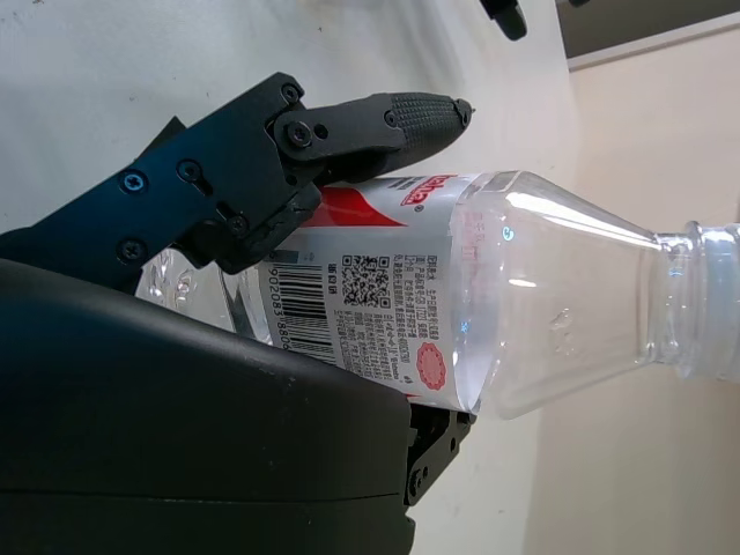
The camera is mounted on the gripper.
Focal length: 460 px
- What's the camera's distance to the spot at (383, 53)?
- 31.0 cm
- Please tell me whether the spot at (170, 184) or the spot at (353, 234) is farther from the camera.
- the spot at (353, 234)
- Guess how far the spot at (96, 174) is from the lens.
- 15.7 cm
